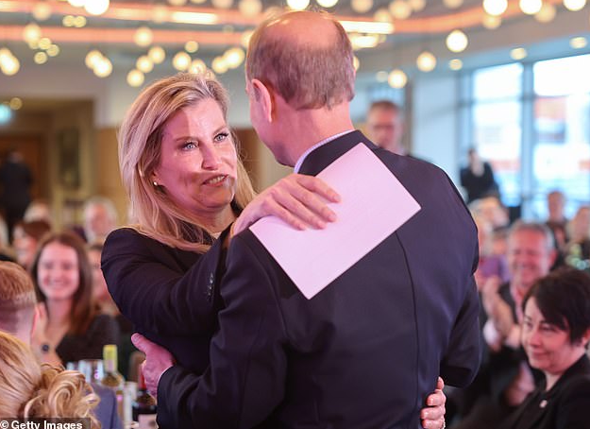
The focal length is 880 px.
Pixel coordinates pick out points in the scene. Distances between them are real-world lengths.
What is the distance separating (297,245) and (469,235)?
37 cm

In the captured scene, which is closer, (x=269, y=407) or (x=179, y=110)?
(x=269, y=407)

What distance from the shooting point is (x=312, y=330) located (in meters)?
1.38

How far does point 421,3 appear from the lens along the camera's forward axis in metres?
9.79

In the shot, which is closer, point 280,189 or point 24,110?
point 280,189

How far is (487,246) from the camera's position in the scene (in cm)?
686

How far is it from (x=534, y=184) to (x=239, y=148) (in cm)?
1334

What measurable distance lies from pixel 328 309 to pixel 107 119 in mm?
16967

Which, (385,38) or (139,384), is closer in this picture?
(139,384)

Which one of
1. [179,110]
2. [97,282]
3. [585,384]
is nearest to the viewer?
[179,110]

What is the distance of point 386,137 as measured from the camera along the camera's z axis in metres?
6.20

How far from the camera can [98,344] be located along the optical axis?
3.97 meters

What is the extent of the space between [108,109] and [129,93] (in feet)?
1.80

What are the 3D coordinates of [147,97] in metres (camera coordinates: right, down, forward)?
(-0.30, -0.24, 1.83)

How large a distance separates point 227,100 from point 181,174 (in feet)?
0.77

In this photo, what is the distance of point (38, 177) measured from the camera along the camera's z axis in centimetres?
2372

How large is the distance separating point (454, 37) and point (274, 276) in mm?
8570

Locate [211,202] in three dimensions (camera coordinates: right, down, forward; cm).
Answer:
(-18, -2, 186)

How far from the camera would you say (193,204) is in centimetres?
187

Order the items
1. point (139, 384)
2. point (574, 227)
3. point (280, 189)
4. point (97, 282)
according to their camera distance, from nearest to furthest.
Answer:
1. point (280, 189)
2. point (139, 384)
3. point (97, 282)
4. point (574, 227)

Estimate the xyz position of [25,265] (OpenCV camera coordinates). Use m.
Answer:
(-1.87, 0.36, 6.11)

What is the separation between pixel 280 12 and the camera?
1.51 meters

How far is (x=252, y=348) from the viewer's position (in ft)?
4.53
